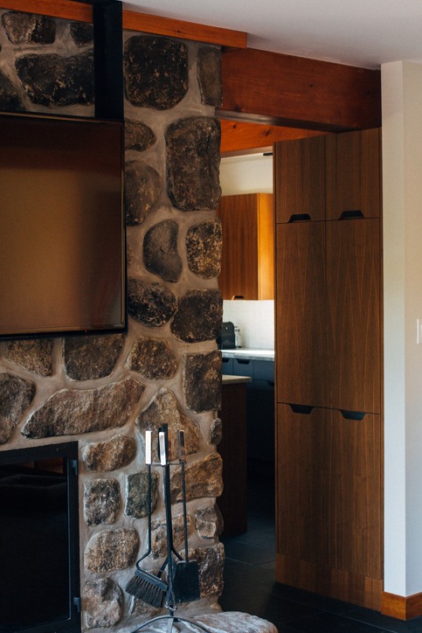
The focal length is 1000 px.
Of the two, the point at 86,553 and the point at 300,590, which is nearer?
the point at 86,553

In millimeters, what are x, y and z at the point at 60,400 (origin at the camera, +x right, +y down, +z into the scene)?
(-506, 284, 3353)

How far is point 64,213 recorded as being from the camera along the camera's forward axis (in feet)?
10.6

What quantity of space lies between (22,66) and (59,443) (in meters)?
1.27

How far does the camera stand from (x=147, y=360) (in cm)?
359

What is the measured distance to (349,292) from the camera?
4564 mm

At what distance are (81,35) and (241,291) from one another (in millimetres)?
4484

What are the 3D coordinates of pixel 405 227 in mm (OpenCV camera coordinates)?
(855, -390, 4375)

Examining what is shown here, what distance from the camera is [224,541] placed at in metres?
5.54

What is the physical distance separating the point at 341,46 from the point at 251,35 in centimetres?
43

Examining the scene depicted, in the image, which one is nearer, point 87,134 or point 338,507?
point 87,134

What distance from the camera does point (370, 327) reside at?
14.7 ft

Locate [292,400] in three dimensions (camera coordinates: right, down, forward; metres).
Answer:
(0.39, 0.41, 4.83)

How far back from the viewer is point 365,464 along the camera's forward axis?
4.52 m

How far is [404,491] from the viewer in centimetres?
437

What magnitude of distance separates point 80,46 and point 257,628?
213cm

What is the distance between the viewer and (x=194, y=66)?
12.3ft

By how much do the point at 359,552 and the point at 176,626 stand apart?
1.28m

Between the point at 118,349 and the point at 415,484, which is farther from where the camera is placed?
the point at 415,484

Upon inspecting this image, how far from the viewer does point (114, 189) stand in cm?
336

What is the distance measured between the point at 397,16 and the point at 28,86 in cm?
135
